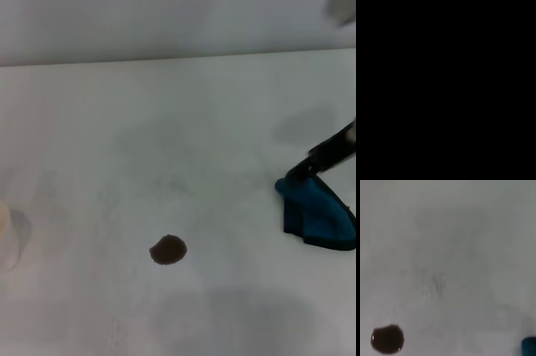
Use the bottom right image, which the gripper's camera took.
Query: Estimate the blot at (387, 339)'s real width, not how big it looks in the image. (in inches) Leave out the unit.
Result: 1.8
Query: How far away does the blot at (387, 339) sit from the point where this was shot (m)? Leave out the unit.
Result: 0.312
